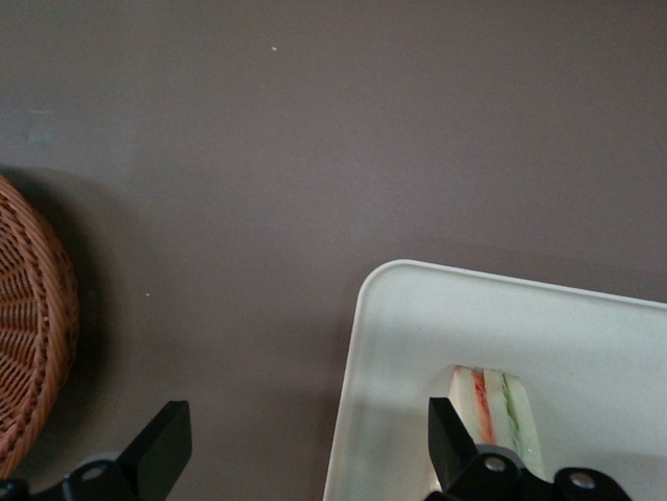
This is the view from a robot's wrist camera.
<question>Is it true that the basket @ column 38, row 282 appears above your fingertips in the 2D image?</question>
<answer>Yes.</answer>
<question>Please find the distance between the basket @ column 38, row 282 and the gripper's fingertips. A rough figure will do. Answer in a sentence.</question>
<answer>The gap between the jaw tips and the basket @ column 38, row 282 is about 23 cm.</answer>
